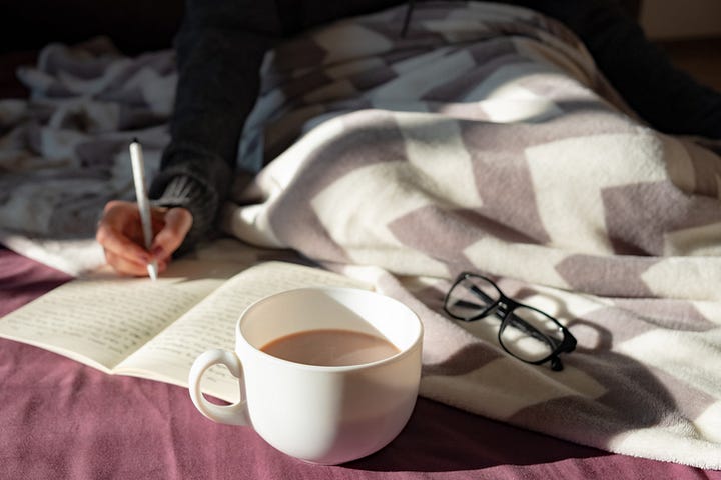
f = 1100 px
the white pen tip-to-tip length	127 millimetres
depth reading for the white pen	981 millimetres
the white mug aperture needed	113 millimetres
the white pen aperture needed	11 millimetres
